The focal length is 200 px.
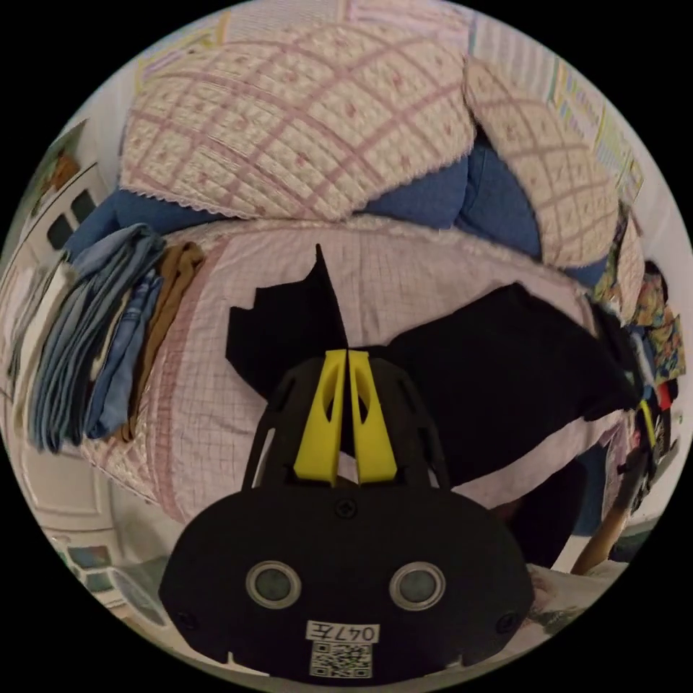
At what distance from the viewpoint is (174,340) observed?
11.75 inches

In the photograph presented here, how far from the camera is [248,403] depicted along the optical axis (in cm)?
27.1

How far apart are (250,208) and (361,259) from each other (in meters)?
0.325

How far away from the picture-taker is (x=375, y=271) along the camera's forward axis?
1.312 feet

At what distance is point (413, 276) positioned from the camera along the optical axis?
16.07 inches

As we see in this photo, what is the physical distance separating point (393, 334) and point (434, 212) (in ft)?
1.378

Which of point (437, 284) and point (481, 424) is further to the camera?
point (437, 284)

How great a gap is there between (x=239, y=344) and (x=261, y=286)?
5.00 inches

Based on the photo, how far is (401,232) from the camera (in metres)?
0.483

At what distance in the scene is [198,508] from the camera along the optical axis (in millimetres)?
201

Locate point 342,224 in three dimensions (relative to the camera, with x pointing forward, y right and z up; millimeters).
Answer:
(465, -14, 328)

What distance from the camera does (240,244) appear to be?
40.6cm

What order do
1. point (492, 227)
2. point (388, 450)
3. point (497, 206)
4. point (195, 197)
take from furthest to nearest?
point (492, 227) > point (497, 206) > point (195, 197) > point (388, 450)

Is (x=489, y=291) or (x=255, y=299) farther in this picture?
(x=489, y=291)

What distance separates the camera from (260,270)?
0.372 m

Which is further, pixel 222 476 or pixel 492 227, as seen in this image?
pixel 492 227

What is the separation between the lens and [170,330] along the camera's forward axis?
1.015ft

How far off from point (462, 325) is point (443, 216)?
38.1 centimetres

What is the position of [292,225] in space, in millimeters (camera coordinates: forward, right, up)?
(451, -141, 321)

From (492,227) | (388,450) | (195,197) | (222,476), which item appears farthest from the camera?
(492,227)

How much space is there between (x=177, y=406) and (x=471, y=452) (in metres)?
0.474

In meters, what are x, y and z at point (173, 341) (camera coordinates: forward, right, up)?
(0.297, -0.327, 0.019)

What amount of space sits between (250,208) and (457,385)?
2.000 feet
